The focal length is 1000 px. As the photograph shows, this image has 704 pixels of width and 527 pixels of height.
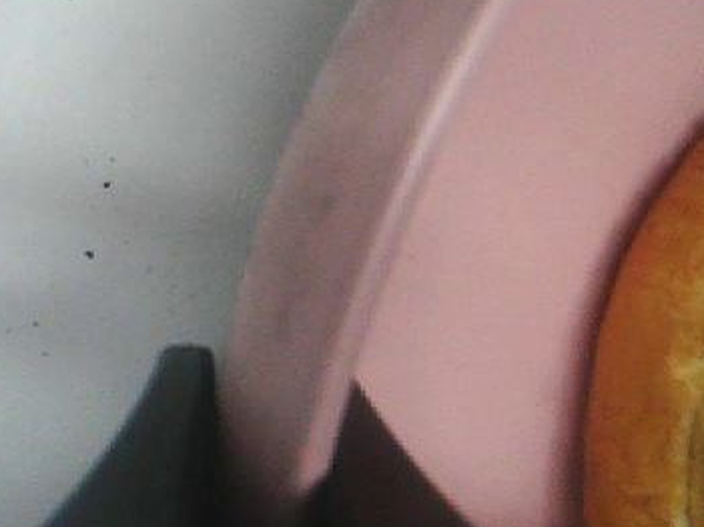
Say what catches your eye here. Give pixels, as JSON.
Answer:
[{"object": "pink dish", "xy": [508, 239]}]

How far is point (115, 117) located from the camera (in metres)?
0.175

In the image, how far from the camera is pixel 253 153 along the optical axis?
197 mm

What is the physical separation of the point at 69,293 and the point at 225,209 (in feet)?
0.115

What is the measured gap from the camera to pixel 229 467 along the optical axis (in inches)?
3.72

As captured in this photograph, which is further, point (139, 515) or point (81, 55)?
point (81, 55)

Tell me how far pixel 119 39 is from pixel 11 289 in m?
0.048

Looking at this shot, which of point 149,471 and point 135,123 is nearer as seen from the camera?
point 149,471

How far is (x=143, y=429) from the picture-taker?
0.096 m

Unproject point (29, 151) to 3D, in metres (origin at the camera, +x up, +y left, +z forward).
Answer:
(0.019, 0.055, 0.167)

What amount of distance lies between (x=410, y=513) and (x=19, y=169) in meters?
0.107

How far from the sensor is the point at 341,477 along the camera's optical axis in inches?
3.57

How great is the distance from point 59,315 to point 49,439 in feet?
0.083

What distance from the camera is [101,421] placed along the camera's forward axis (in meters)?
0.196

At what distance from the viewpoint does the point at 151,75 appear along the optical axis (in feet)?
0.580

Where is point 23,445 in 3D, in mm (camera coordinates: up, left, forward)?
(-34, 62, 187)

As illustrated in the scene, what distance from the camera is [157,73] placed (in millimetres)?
177
